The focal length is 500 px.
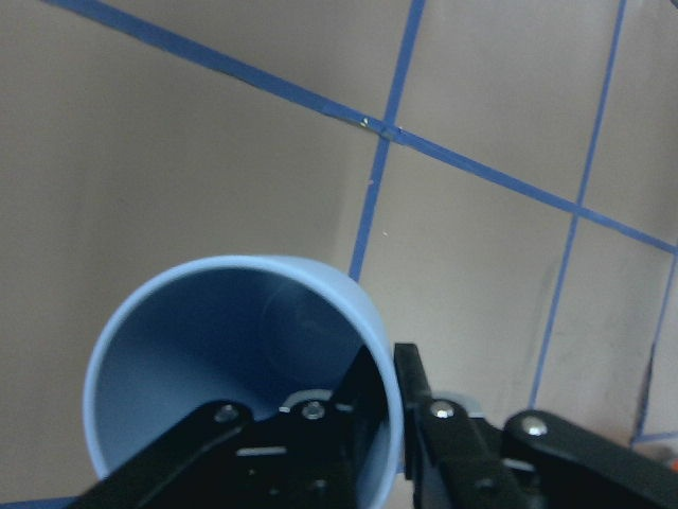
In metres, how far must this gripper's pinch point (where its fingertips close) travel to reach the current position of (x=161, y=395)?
0.079

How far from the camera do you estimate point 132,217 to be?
0.250 meters

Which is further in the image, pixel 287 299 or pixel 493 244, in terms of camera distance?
pixel 493 244

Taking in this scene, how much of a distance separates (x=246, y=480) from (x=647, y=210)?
22.85 inches

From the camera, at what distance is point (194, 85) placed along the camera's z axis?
25.5 centimetres

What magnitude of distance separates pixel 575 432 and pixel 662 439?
722 mm

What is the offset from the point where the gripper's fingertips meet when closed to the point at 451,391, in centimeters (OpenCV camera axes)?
(7.4, 7.6, 25.0)

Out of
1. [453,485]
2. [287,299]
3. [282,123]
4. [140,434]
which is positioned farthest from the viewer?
[282,123]

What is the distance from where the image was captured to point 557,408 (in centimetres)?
50.7

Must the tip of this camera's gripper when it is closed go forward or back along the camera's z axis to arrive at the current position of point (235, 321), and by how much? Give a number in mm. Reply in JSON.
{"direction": "forward", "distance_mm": 66}

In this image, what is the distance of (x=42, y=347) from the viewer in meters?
0.237

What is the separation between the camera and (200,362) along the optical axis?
0.199 meters

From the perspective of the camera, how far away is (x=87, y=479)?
10.17 inches

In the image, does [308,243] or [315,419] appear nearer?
[315,419]

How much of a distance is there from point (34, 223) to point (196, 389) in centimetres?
11.4

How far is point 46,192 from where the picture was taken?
0.227 metres

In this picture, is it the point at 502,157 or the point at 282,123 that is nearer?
the point at 282,123

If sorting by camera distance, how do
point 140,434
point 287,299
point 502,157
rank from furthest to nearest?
point 502,157, point 287,299, point 140,434

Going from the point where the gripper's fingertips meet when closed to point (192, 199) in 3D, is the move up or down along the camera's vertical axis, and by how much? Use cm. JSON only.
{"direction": "up", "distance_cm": 6.7}

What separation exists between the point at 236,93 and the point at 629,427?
612 millimetres

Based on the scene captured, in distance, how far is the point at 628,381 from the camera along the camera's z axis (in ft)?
1.932

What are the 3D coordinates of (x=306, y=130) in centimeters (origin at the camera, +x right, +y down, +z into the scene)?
(-2.5, -7.3, 29.6)

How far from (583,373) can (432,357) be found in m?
0.232

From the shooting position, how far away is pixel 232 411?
114mm

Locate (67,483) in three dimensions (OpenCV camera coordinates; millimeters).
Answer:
(-144, 118, 253)

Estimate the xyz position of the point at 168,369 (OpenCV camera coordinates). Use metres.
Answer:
(-0.065, 0.043, 0.181)

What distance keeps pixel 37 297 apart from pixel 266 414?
123 millimetres
